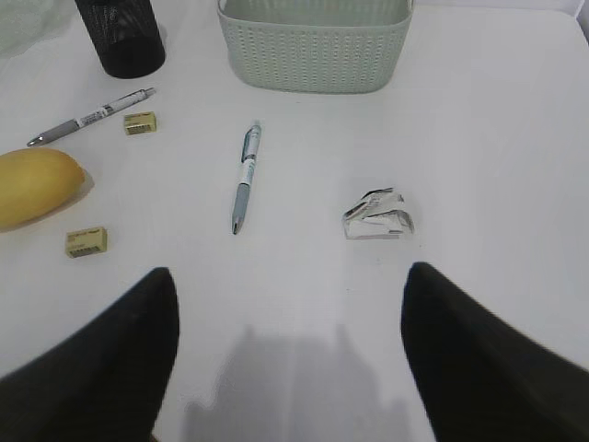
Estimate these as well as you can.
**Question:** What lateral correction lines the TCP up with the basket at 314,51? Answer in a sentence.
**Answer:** Measured left/right from the fingertips, the basket at 314,51 sits 0.031 meters to the right.

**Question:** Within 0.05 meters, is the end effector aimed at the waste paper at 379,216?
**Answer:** no

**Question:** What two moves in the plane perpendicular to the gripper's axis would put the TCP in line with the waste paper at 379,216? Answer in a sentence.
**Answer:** Move the gripper 0.083 meters to the right and 0.104 meters down.

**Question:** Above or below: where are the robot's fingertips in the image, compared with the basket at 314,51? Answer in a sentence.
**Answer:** In the image, the robot's fingertips are below the basket at 314,51.

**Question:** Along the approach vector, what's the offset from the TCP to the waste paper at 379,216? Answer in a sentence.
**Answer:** Along the tool axis, the waste paper at 379,216 sits beyond the tool tip by 0.260 meters.

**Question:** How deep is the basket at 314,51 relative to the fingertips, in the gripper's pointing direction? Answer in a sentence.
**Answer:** The forward distance from the fingertips along the approach axis to the basket at 314,51 is 0.392 meters.

